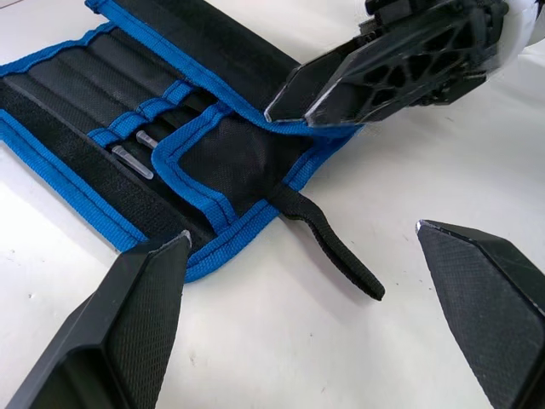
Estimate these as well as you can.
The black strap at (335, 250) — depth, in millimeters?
148 mm
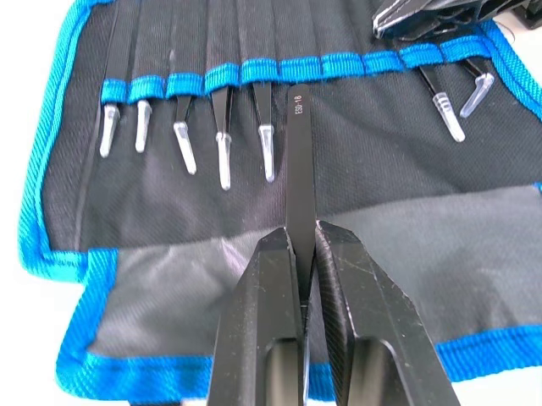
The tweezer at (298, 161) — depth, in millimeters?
110 mm
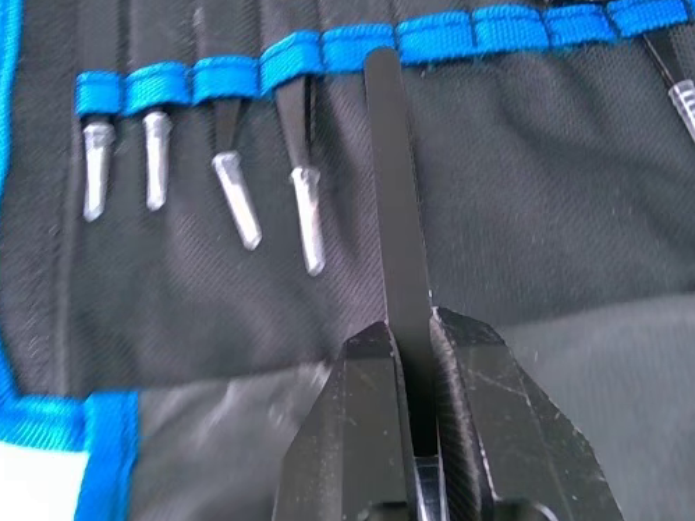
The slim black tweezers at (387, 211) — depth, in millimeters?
113 mm
